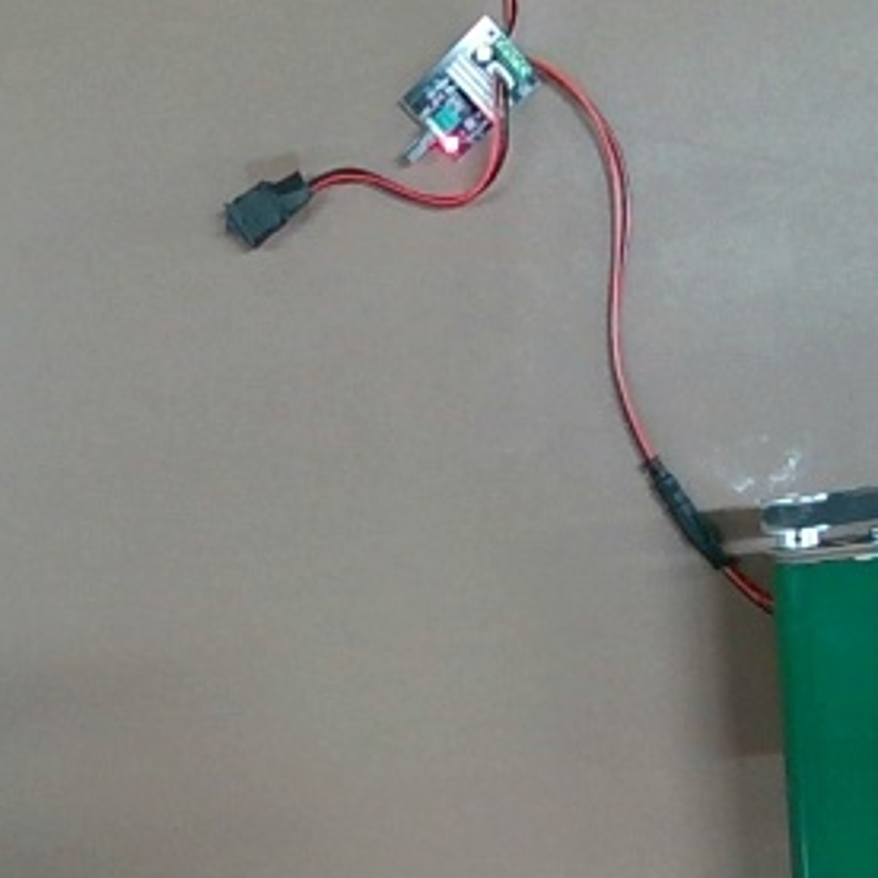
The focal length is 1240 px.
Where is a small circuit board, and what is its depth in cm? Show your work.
Pixel: (485, 74)
Edge pixels: (405, 156), (513, 48)
Apparent size = sqrt((513 - 405)^2 + (156 - 48)^2) = 153 px
True size: about 6.3 cm
Depth = focal length * true size / apparent size = 1240 * 6.3 / 153 = 51.1 cm
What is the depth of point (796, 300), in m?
0.55
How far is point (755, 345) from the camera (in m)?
0.55
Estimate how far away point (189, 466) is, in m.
0.56
